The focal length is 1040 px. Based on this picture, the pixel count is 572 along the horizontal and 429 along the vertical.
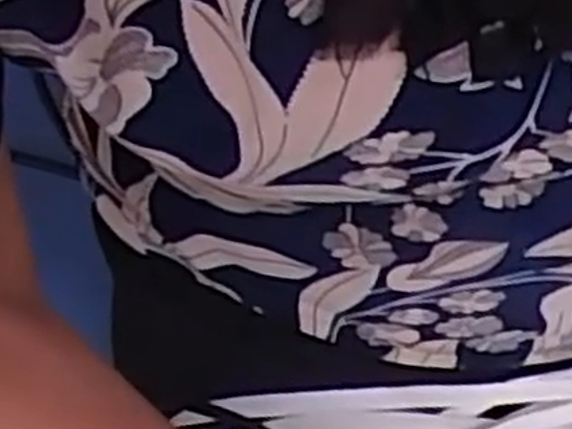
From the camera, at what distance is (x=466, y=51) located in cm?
28.2

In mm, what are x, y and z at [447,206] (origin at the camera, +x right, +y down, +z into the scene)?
(54, -3, 341)

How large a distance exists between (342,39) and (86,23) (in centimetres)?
6.4

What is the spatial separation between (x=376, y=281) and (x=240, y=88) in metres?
0.107

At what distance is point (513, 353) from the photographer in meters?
0.393

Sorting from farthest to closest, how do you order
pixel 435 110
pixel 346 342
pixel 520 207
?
pixel 346 342 > pixel 520 207 > pixel 435 110

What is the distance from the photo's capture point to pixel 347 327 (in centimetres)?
38.9

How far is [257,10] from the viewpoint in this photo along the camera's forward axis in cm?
25.5

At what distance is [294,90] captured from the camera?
27.5cm

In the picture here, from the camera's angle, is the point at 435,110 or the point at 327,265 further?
the point at 327,265

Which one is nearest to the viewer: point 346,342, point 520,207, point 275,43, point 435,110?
point 275,43

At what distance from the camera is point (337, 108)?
0.925 ft

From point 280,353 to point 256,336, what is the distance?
11 mm

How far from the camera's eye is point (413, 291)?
0.361 metres

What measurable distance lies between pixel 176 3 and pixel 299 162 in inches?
2.36

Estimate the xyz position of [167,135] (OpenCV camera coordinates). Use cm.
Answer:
(-3.3, -2.2, 29.9)

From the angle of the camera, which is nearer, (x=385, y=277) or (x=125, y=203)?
(x=385, y=277)

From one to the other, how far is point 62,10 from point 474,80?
0.363 ft

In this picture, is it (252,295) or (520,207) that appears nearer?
(520,207)

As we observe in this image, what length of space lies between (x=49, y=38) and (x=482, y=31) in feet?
0.361

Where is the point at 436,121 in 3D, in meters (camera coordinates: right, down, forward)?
(0.043, -0.026, 0.291)

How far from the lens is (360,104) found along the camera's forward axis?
283 millimetres

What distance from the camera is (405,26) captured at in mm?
269
